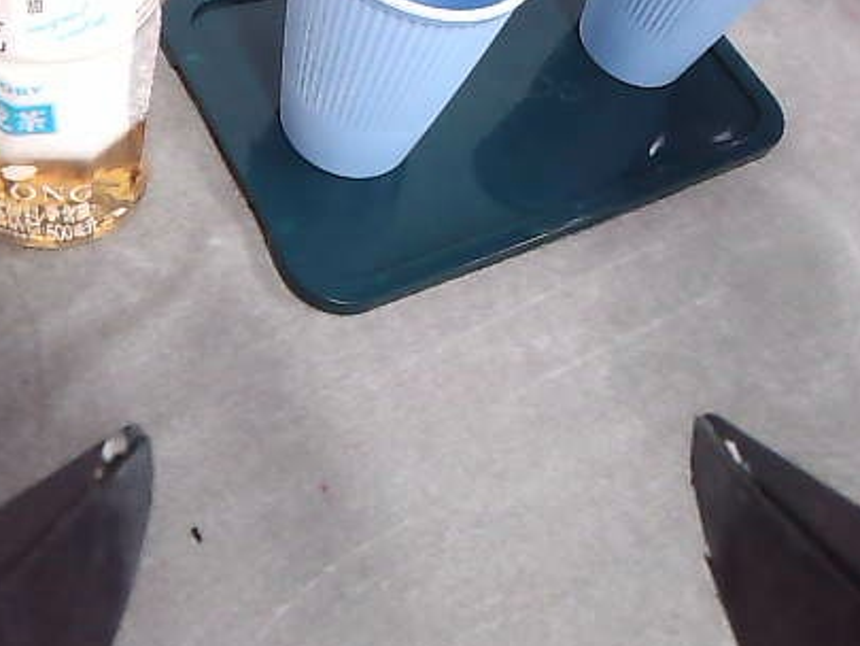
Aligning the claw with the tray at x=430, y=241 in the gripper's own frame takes 0.1 cm right and 6.9 cm down.
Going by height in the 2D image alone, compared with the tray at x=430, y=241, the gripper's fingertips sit lower.
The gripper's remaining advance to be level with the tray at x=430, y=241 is 24.5 cm.
